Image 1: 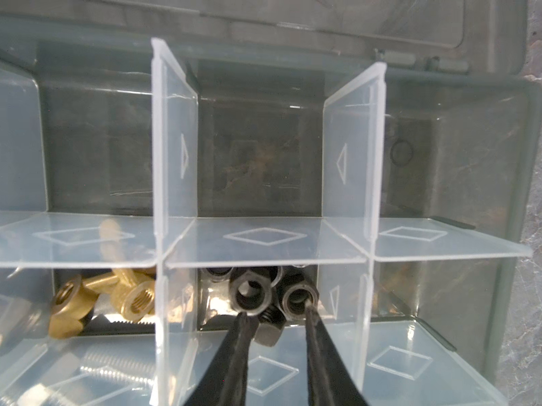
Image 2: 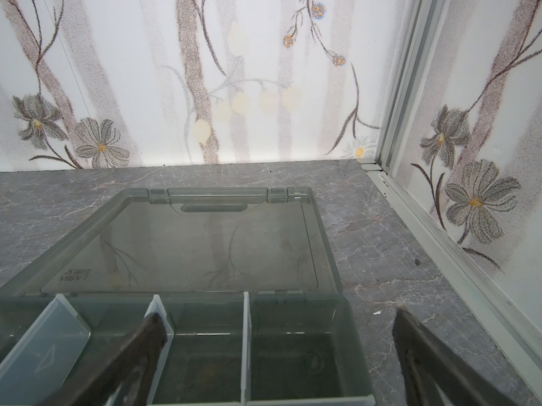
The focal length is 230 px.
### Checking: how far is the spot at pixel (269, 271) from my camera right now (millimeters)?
263 mm

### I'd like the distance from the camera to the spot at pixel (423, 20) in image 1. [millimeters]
129 mm

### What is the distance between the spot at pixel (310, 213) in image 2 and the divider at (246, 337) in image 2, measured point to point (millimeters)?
214 mm

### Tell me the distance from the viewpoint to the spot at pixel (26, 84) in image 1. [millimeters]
102 mm

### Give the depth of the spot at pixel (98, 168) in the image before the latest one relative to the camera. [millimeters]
118 mm

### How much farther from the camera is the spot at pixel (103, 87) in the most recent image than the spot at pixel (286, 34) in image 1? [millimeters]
274 mm

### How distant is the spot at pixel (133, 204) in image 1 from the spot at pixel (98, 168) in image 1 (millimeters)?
24 mm

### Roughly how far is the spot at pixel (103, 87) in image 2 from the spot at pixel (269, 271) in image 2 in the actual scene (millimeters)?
410 mm

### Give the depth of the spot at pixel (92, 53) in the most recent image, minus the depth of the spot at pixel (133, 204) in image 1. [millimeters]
246 mm

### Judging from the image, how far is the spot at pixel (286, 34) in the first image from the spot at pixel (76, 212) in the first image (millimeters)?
141 mm

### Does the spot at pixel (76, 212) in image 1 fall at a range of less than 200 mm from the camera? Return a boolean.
True

